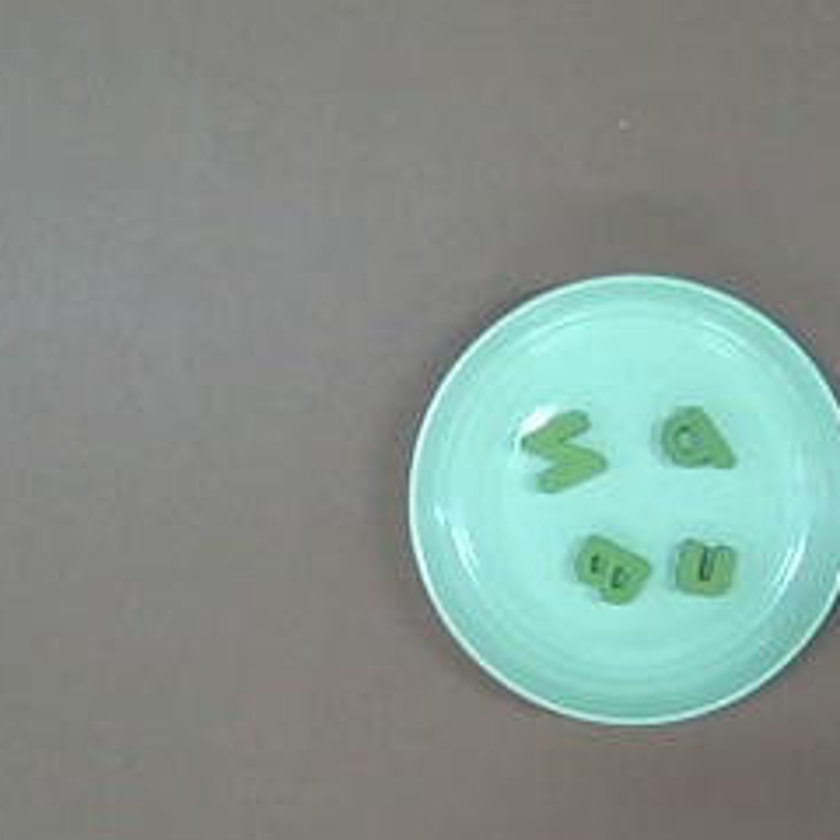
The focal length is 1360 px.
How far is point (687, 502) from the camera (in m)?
0.624
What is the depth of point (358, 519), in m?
0.624
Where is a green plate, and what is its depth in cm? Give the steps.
Pixel: (635, 463)
Edges: (633, 274), (633, 722)
Span in pixels = 722 - 274 = 448 px
Physical span: about 20.0 cm
Depth = focal length * physical span / span in pixels = 1360 * 20.0 / 448 = 60.7 cm
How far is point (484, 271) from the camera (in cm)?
61.4
